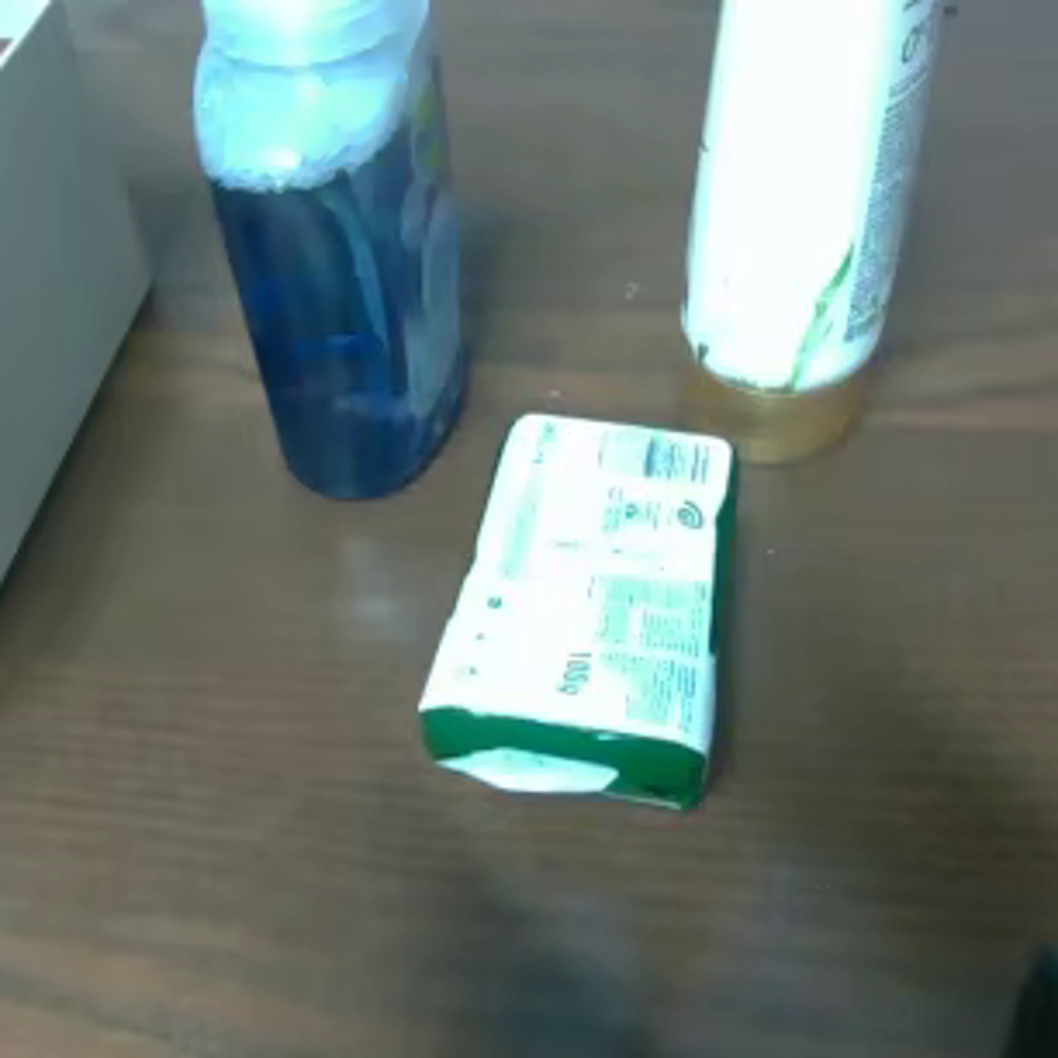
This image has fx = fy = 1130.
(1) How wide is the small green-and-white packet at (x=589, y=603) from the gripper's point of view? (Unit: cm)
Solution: Maybe 5.3 cm.
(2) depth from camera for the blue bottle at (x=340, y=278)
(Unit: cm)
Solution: 23.9 cm from the camera.
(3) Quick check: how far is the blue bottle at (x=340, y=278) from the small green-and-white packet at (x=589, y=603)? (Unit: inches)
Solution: ~3.4 in
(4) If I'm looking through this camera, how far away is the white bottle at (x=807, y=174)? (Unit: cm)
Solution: It's roughly 22.8 cm from the lens.
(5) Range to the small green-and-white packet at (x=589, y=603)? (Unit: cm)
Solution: It's about 22.9 cm away.
